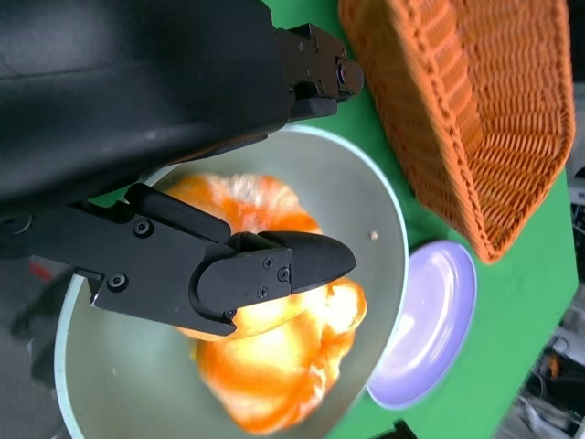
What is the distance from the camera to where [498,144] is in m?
0.40

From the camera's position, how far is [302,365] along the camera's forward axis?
165 mm

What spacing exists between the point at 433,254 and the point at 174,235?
0.36m

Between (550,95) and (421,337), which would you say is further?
(421,337)

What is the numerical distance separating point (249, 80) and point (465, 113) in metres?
0.37

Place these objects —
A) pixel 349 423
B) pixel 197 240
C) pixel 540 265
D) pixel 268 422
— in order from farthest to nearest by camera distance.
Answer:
pixel 540 265, pixel 349 423, pixel 268 422, pixel 197 240

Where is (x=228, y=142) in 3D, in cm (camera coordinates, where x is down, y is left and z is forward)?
(-1.6, 1.5, 7.5)

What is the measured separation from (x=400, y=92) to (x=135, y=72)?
23.8 cm

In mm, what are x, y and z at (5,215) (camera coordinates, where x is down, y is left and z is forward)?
(-1, 45, 54)

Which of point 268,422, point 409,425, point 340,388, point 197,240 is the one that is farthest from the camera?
point 409,425

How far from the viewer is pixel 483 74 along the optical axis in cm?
36.7

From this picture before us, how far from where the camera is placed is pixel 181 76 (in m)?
0.06

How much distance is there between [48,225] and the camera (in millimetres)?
69

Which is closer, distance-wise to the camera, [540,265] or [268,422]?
[268,422]

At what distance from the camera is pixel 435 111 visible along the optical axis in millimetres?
230

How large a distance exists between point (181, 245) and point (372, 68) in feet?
0.80

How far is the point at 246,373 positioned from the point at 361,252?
0.367ft

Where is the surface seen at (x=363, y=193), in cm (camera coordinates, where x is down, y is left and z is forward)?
(-1.6, -3.8, 21.2)

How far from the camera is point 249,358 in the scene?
15.7cm

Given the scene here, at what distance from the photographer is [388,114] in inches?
11.90

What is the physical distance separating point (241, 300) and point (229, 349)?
0.209ft

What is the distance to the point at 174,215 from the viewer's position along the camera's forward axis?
0.312 ft
